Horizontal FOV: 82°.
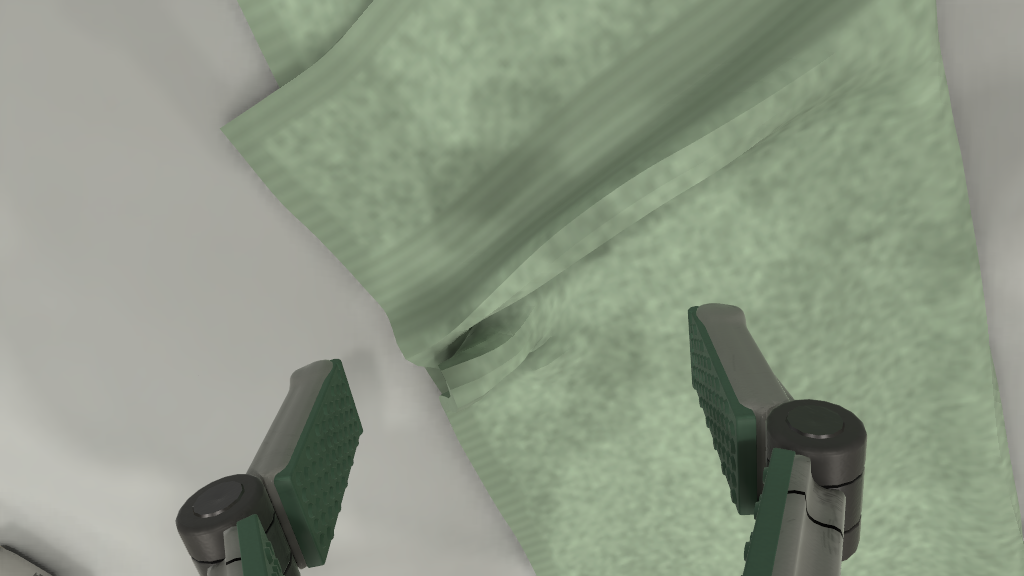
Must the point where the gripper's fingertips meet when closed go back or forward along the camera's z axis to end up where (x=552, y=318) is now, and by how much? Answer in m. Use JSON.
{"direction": "forward", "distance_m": 0.071}

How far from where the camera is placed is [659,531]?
270 millimetres

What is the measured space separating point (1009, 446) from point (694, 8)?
0.240m

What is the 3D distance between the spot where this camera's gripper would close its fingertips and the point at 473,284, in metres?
0.063

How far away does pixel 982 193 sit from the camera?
0.217 metres

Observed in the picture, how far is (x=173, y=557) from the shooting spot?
293mm

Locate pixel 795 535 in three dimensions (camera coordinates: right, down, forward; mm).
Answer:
(40, 35, 84)

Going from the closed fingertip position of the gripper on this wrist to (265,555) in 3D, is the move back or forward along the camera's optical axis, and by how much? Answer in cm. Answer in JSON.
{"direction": "back", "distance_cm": 5.7}

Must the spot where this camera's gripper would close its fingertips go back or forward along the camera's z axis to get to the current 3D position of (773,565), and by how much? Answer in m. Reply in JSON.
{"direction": "back", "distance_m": 0.076}

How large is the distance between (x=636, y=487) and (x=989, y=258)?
0.543ft

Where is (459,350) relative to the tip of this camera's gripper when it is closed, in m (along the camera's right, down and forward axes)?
(-0.021, -0.002, 0.067)

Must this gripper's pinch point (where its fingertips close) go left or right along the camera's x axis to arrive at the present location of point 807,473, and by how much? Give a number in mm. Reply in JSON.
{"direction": "right", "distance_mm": 46}

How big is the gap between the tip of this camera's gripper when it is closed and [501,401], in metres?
0.090

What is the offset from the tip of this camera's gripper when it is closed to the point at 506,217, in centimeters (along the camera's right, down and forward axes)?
(-0.4, -5.1, 5.6)

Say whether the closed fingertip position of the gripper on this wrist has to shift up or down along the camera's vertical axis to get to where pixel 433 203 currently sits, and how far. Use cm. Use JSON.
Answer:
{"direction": "up", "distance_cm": 5.6}

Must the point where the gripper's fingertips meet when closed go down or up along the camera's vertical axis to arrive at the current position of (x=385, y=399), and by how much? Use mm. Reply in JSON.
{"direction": "down", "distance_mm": 23}

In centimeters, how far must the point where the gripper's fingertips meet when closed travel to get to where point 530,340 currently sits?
6.8

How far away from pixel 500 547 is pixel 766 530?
223 millimetres

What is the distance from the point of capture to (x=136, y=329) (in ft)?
0.801

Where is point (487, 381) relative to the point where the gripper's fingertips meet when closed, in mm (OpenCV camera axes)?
(-10, 8, 58)
